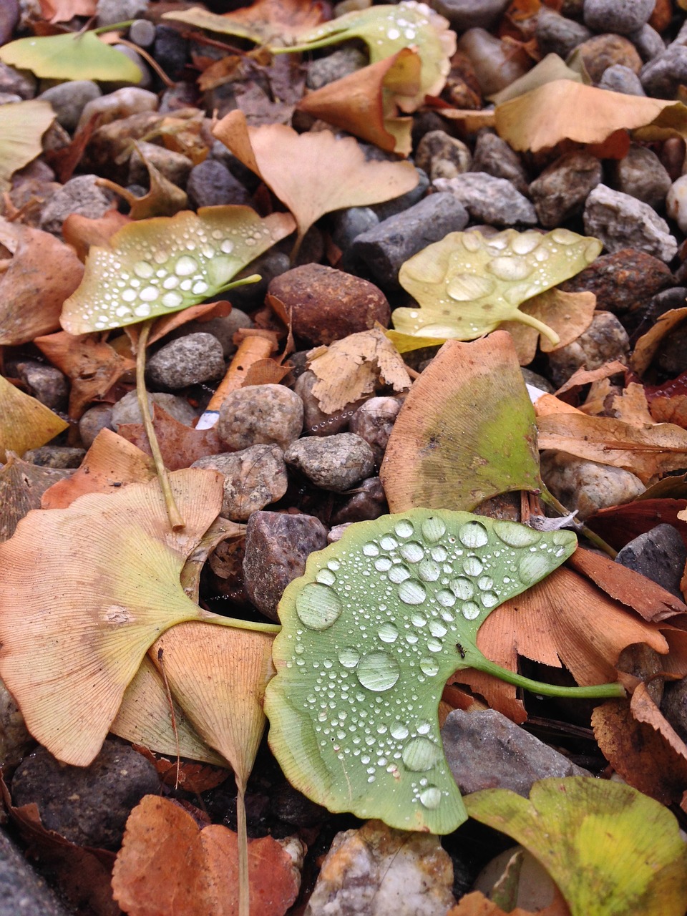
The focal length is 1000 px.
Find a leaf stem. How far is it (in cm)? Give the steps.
Location: (150, 428)
Edge pixels: (141, 325), (174, 530)
Apparent span = √((174 - 141)² + (530 - 325)²) = 208 px
Actual span ≈ 4.4 cm
Distance from the camera = focal length × actual span / apparent span = 1000 × 4.4 / 208 = 21.2 cm
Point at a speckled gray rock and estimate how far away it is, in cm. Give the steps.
Location: (498, 753)
Edge pixels: (441, 736), (588, 775)
Apparent span = √((588 - 441)² + (775 - 736)²) = 152 px
Actual span ≈ 2.6 cm
Distance from the camera = focal length × actual span / apparent span = 1000 × 2.6 / 152 = 17.1 cm
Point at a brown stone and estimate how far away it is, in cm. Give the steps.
Location: (326, 303)
Edge pixels: (268, 294), (390, 313)
Apparent span = √((390 - 268)² + (313 - 294)²) = 123 px
Actual span ≈ 2.9 cm
Distance from the camera = focal length × actual span / apparent span = 1000 × 2.9 / 123 = 23.6 cm
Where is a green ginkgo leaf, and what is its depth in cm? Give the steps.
Location: (394, 658)
Edge pixels: (320, 804), (468, 515)
Apparent span = √((468 - 320)² + (804 - 515)²) = 325 px
Actual span ≈ 5.7 cm
Distance from the camera = focal length × actual span / apparent span = 1000 × 5.7 / 325 = 17.5 cm
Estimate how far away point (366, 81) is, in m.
0.268
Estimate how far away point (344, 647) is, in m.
0.174
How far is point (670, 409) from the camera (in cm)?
21.6
